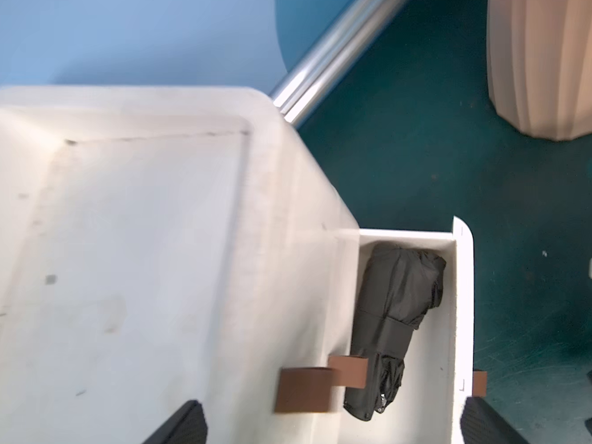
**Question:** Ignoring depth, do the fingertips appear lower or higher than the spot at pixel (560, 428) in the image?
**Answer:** higher

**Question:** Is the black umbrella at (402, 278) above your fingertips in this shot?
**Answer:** yes

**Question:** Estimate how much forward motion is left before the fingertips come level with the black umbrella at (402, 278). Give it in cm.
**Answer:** 16.9 centimeters

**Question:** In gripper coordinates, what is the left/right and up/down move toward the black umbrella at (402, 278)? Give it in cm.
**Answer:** 6.5 centimeters right; 8.1 centimeters down

